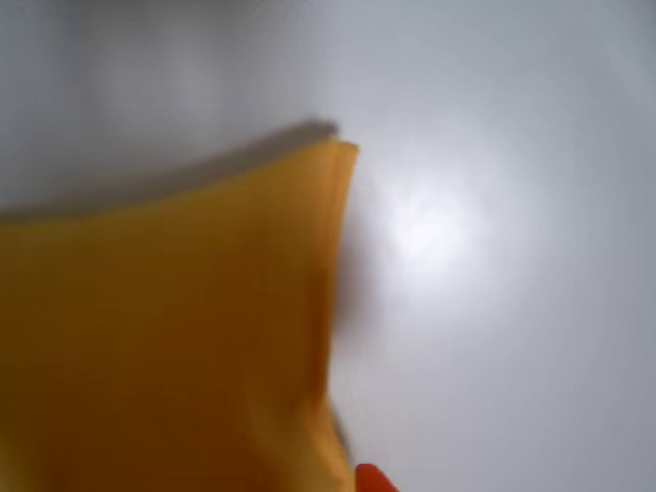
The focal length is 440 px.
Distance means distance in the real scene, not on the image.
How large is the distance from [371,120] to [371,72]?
0.039 feet

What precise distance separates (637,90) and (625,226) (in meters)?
0.040

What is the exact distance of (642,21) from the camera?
114 mm

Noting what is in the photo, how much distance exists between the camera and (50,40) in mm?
115

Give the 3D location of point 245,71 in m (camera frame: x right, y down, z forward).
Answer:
(-0.022, -0.046, 0.118)

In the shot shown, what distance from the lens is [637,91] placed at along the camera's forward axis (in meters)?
0.121

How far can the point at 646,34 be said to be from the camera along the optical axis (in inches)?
4.54

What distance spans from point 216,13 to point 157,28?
16mm

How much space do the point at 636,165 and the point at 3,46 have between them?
0.574 feet

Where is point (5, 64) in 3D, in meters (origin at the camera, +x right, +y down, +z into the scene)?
(-0.085, -0.048, 0.117)

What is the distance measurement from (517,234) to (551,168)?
0.021m

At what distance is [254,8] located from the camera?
11.3 centimetres

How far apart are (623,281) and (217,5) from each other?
0.144 meters

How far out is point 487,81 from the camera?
11.9 cm

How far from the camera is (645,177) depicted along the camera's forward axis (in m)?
0.130

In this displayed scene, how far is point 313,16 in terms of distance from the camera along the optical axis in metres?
0.113

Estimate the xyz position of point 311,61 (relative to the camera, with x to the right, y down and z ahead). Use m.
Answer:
(-0.004, -0.048, 0.118)

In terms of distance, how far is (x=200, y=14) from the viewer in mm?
113
